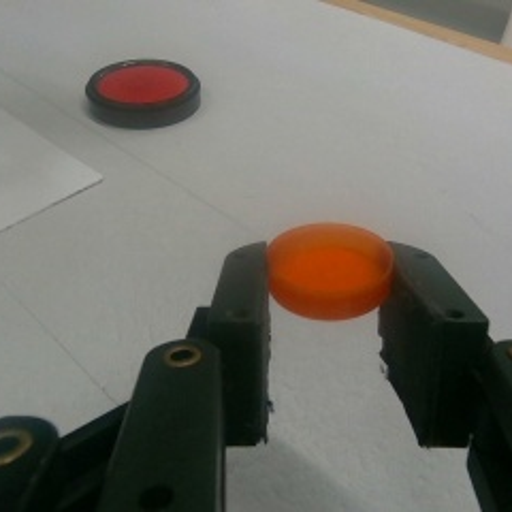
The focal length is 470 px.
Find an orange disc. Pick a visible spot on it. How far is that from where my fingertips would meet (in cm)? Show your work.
Where the fingertips would meet: at (321, 282), depth: about 11.2 cm
Orange disc: at (340, 293), depth: about 7.7 cm
Forward = object depth - fingertip depth = 7.7 - 11.2 = -3.5 cm
Right of the fingertips: about 0.0 cm
Down from the fingertips: about 0.0 cm
Total distance = sqrt(forward^2 + right^2 + down^2) = sqrt((-3.5)^2 + 0.0^2 + 0.0^2) = 3.5 cm
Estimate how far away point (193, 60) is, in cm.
34.2
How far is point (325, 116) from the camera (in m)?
0.295
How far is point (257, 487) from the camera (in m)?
0.136
